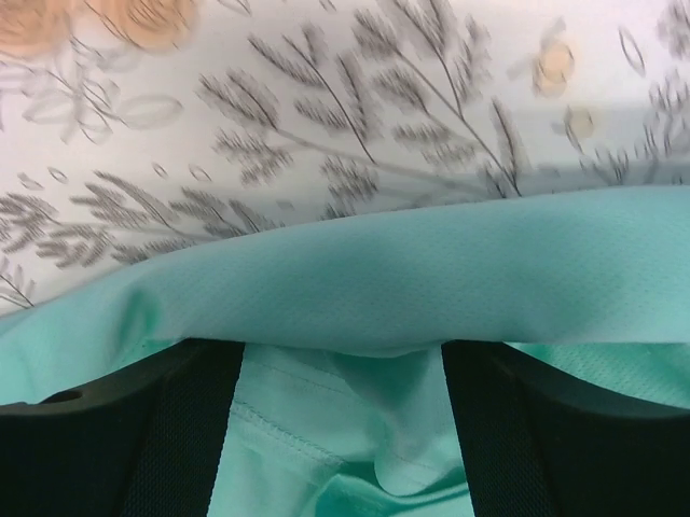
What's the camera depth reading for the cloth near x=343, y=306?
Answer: ~112 mm.
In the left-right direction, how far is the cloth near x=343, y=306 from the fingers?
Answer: 1 mm to the right.
